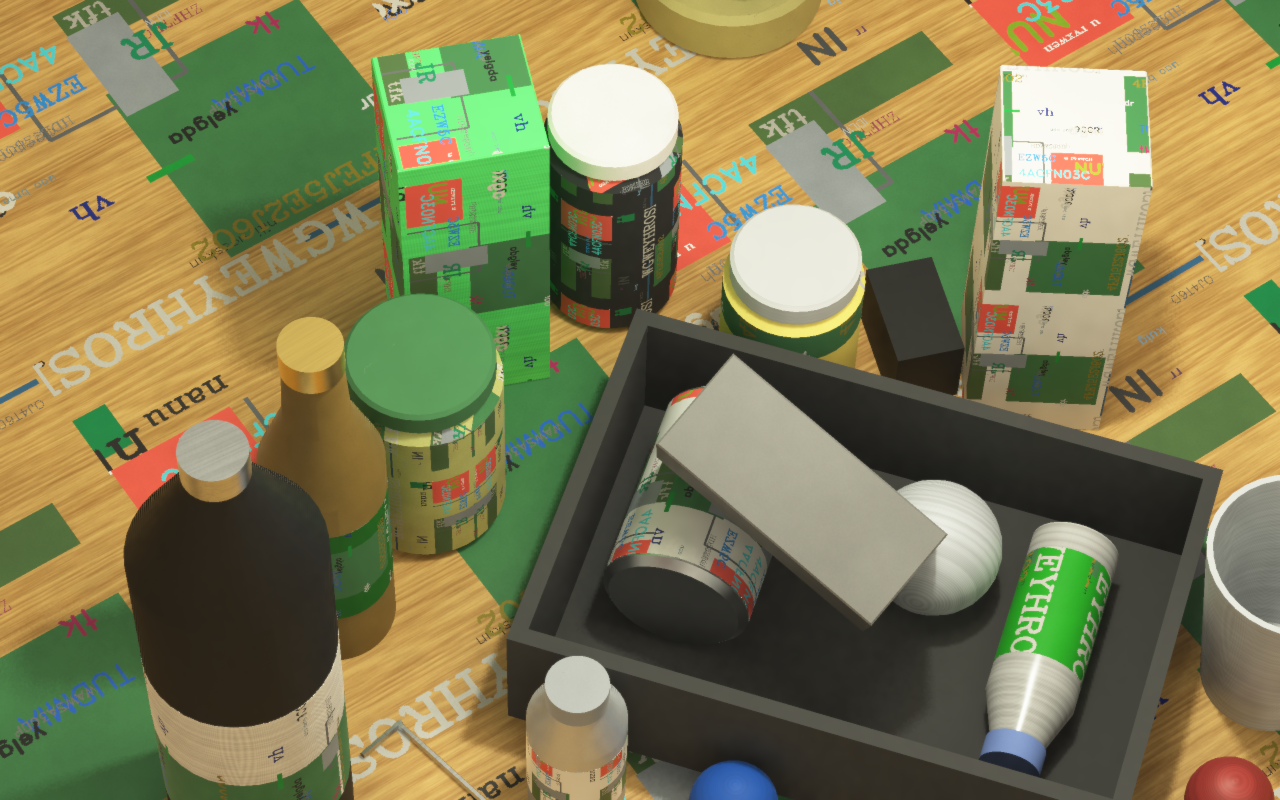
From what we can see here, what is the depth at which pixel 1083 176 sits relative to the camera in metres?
1.74

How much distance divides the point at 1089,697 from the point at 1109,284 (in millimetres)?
203

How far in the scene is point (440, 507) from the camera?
5.966ft

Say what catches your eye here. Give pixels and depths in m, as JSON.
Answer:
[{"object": "jar", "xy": [432, 416], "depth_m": 1.758}]

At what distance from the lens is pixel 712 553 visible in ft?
5.83

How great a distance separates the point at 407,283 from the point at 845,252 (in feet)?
0.71

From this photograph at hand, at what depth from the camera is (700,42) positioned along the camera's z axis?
6.652ft

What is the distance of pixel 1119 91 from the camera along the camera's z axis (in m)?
1.77

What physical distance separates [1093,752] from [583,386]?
327 millimetres

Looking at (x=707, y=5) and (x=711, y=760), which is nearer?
(x=711, y=760)

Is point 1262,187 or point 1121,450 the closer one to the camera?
point 1121,450

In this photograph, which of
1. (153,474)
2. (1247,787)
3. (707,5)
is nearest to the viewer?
(1247,787)

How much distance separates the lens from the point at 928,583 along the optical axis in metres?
1.80

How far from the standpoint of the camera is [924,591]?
5.906 ft

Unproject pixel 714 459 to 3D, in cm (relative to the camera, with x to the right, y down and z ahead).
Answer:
(3.5, 2.8, 172.1)

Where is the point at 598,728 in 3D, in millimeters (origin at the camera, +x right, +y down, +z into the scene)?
(-19, 151, 1712)

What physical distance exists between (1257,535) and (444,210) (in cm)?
42.1

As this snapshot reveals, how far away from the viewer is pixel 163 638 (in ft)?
5.18
